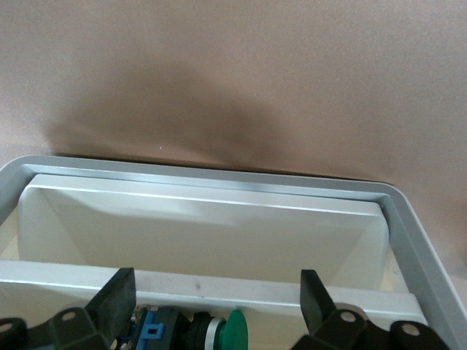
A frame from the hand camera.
<question>Which direction and how far sideways to align the fingertips with the button near (235, 332)? (in millimetres)</question>
<answer>10 mm right</answer>
<question>How far away along the pointing direction is the white drawer near (220, 181) from the gripper fingertips? (in millimetres)</question>
<answer>38 mm</answer>
<question>Please check if the fingers are aligned to the white drawer near (220, 181) within 28 mm.</question>
<answer>nope</answer>
